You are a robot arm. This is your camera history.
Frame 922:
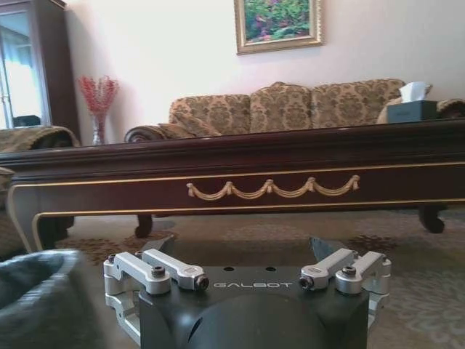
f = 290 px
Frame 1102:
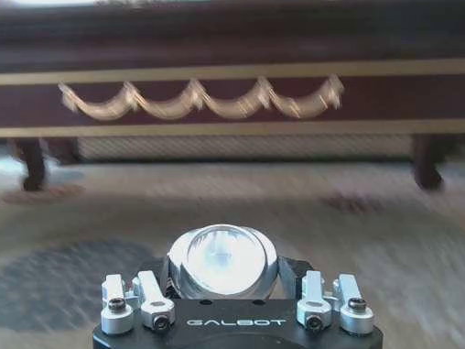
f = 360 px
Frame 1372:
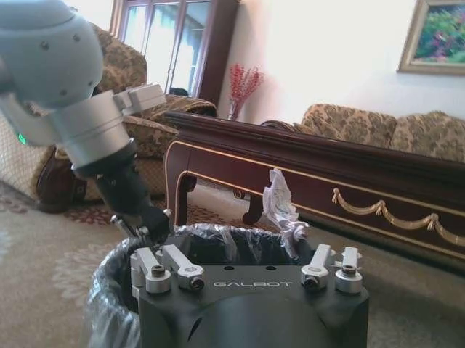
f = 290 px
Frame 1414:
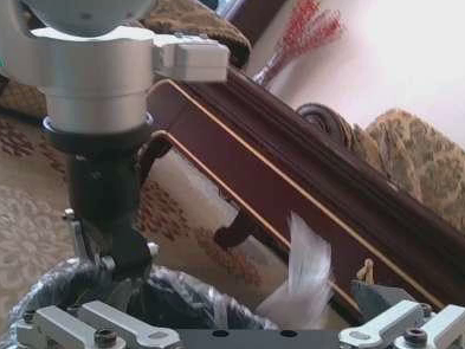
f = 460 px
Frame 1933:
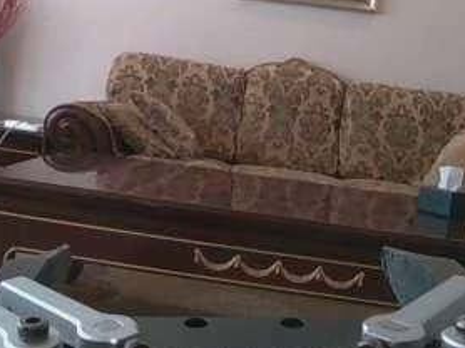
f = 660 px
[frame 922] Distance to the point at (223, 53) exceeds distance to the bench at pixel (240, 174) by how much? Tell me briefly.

by 6.6 ft

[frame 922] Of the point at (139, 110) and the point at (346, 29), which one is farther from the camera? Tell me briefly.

The point at (139, 110).

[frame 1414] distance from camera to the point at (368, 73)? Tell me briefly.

Its depth is about 9.8 ft.

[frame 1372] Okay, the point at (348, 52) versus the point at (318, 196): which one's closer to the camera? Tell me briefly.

The point at (318, 196) is nearer.

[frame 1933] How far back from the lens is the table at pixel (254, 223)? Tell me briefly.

Approximately 5.8 ft.

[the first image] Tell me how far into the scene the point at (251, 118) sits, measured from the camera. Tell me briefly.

It's about 8.3 ft away.

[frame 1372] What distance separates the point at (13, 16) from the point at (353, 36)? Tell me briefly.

roughly 10.0 ft

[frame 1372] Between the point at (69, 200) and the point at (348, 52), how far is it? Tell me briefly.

Around 8.8 ft, point to point.

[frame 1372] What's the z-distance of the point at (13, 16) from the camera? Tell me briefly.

0.7 ft from the camera.

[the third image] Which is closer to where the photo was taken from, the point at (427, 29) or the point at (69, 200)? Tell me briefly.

That would be the point at (69, 200).

